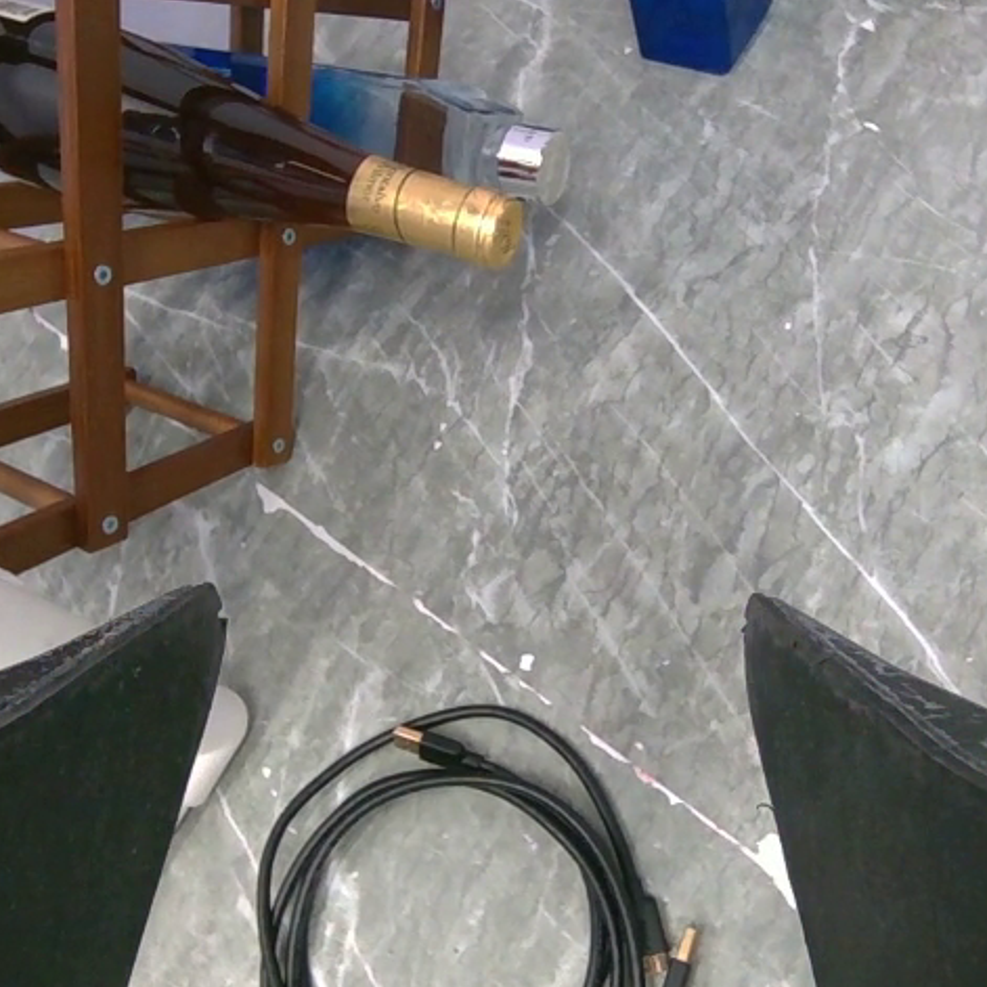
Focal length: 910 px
[request] With the gripper at the image centre, which of its sides is more likely to bump the bottle @ (227, 160), left or right?
[reply] left
[request] If I put my fingers on the left side of the silver cap @ (535, 145), from the camera's view, are they between the silver cap @ (535, 145) and the bottle @ (227, 160)?
[reply] yes
